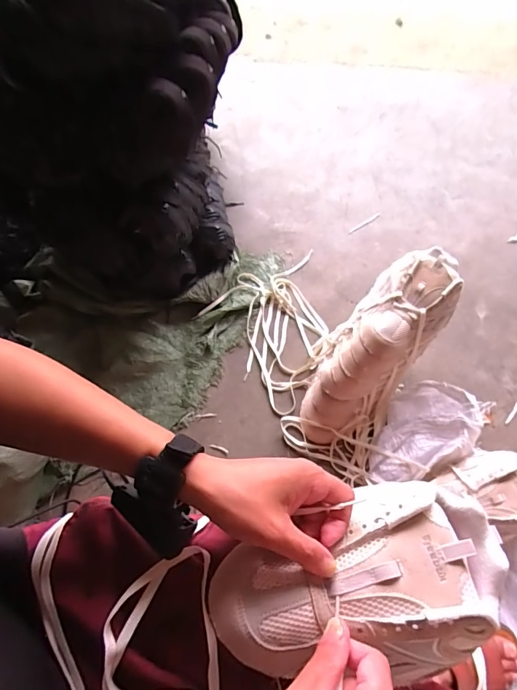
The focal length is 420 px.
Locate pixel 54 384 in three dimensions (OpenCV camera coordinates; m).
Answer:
(-0.157, 0.030, 0.322)

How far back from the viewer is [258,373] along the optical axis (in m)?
0.915

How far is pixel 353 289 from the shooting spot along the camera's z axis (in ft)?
3.282

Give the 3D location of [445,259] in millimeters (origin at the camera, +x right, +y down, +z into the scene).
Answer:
(329, -151, 737)

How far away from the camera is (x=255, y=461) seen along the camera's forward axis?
0.339 meters

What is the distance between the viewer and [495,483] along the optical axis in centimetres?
71.7

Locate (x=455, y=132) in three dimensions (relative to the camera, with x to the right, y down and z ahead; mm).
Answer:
(546, -588, 1157)

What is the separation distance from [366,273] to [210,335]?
1.348ft

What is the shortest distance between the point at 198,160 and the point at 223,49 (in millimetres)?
199

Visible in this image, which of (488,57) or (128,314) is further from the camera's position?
(488,57)

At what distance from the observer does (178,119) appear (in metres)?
0.654

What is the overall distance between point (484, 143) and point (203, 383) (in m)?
0.995

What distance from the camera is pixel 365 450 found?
2.682ft

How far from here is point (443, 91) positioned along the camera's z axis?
47.25 inches

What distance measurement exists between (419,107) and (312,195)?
0.429 metres

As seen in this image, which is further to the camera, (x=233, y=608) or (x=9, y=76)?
(x=9, y=76)

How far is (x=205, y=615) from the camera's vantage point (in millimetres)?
327

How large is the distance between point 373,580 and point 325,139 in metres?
1.156

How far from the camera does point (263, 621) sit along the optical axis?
0.307m

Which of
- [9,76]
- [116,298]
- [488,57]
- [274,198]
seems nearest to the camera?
[9,76]

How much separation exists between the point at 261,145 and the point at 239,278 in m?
0.433

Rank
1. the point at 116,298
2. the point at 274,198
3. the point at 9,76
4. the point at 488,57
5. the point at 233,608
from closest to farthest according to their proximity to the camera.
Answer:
the point at 233,608, the point at 9,76, the point at 116,298, the point at 274,198, the point at 488,57
